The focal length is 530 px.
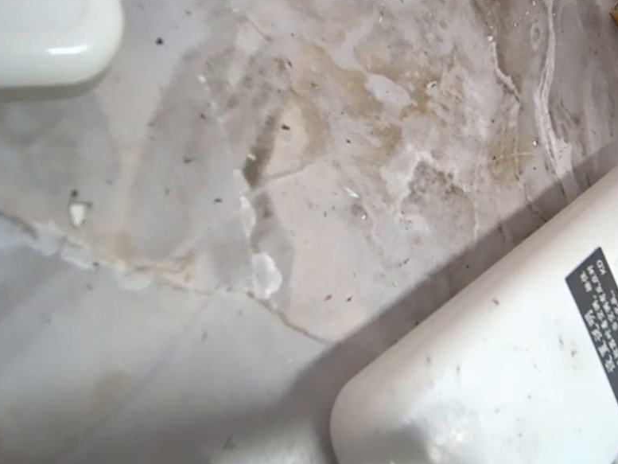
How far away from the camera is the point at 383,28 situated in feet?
0.440

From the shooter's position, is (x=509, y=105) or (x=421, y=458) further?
(x=509, y=105)

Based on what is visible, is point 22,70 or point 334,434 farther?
point 334,434

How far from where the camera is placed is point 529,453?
113 mm

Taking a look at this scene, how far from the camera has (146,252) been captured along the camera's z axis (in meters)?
0.104

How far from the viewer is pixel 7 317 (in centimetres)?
9.4

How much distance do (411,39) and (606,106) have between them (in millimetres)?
83

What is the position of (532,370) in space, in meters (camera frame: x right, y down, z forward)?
(0.051, 0.029, 0.117)

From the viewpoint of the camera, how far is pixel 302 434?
11.2 cm

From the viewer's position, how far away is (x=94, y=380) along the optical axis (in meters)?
0.098

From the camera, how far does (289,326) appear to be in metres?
0.114

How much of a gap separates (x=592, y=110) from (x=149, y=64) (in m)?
0.140

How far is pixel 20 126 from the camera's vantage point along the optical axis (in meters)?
0.098

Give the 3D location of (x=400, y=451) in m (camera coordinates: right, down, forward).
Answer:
(0.018, 0.038, 0.101)

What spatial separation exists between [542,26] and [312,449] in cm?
13.7

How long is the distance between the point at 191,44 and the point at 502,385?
0.094 metres

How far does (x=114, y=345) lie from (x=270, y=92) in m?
0.056

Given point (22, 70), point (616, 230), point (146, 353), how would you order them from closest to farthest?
point (22, 70) < point (146, 353) < point (616, 230)

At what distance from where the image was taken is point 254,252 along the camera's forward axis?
0.112 metres

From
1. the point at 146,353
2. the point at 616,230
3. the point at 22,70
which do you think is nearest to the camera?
the point at 22,70

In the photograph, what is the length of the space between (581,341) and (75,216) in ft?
0.370

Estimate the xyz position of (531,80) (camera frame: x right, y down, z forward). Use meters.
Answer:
(0.070, -0.044, 0.157)
